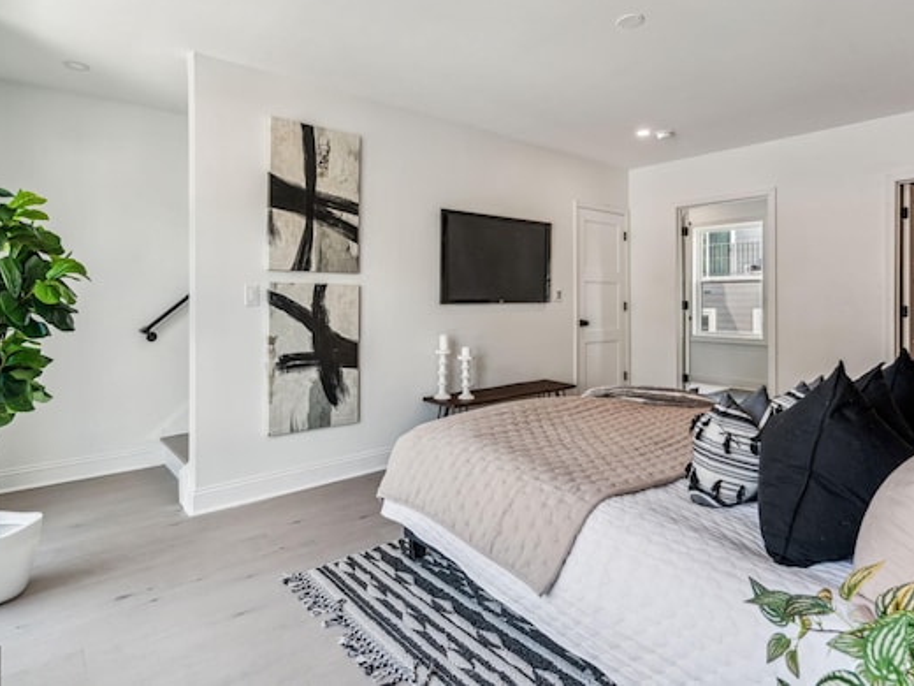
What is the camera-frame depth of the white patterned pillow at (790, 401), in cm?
161.9
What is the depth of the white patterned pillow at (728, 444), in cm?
153.8
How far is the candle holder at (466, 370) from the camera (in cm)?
383.6
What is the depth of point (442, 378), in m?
3.81
